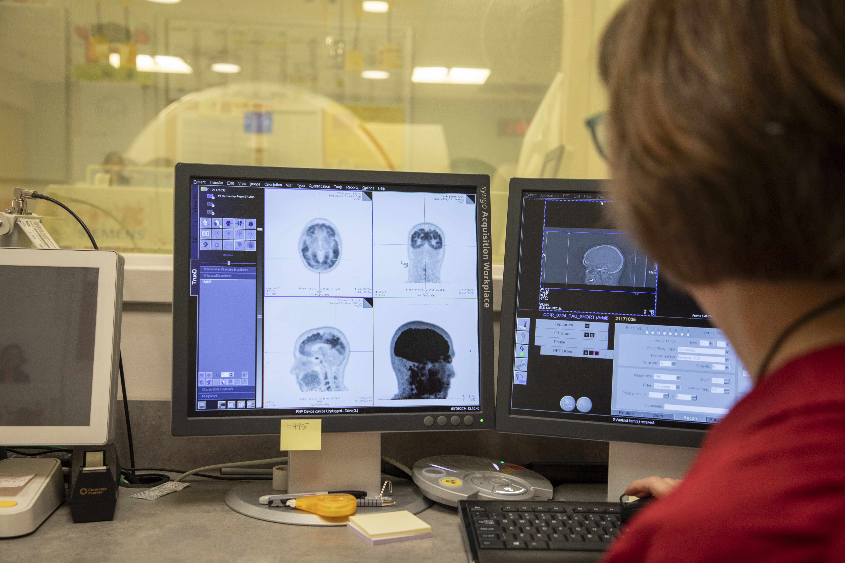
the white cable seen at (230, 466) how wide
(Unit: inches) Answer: 0.2 in.
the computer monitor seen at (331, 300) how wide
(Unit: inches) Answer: 15.8 in.
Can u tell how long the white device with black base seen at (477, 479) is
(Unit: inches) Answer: 7.2 in.
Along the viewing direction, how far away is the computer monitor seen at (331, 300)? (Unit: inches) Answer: 44.4 in.
